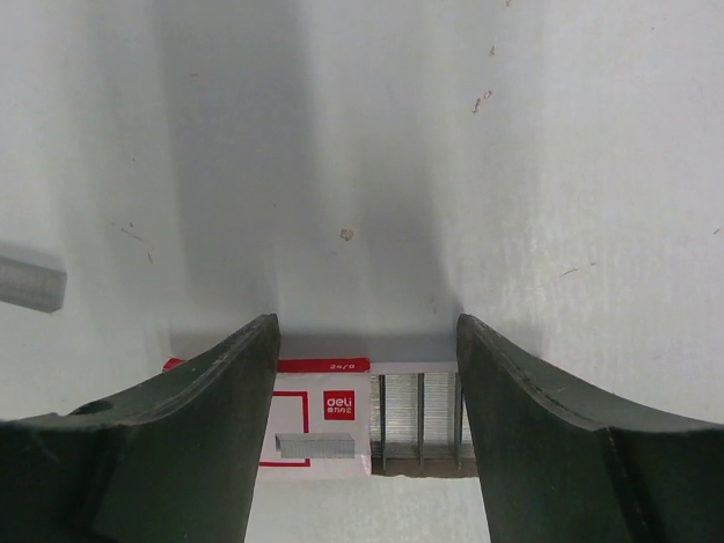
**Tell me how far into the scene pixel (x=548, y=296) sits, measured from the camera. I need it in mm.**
146 mm

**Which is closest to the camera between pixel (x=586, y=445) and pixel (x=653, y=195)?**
Pixel (x=586, y=445)

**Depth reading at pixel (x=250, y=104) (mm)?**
140 mm

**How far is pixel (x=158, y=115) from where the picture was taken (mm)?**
141 mm

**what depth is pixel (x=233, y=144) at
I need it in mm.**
142 mm

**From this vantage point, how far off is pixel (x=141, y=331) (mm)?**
152 mm

